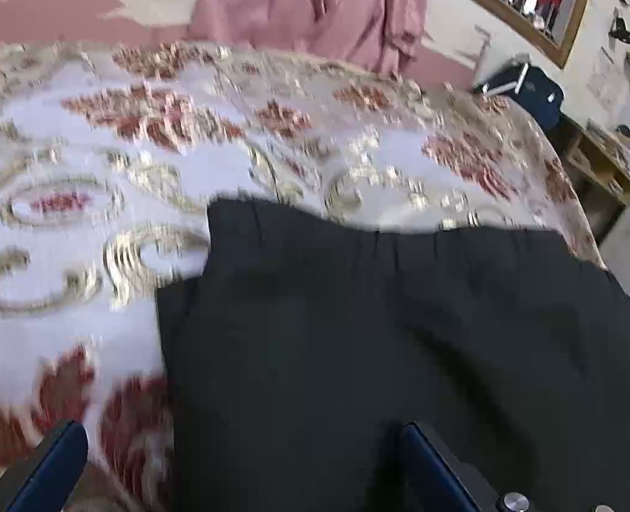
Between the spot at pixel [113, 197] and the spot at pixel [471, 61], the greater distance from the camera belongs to the spot at pixel [471, 61].
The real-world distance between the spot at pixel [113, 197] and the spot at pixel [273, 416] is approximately 17.7 cm.
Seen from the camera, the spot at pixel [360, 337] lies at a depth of 14.2 cm.
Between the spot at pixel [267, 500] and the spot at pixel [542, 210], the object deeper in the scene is the spot at pixel [542, 210].
